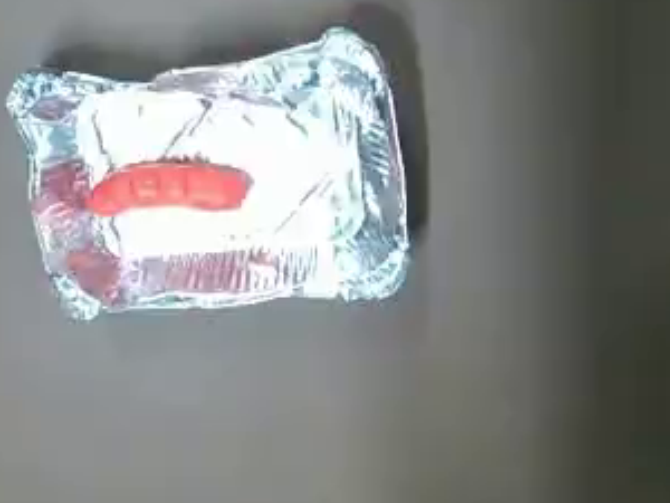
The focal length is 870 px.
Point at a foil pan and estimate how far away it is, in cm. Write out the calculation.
Location: (240, 184)
Edges: (32, 206), (399, 158)
Size in pixels = √((399 - 32)² + (206 - 158)²) = 370 px
Actual size ≈ 22.5 cm
Depth = focal length · actual size / size in pixels = 870 · 22.5 / 370 = 52.9 cm
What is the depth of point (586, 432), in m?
0.585
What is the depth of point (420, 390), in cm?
58.8
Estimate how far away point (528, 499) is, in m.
0.606
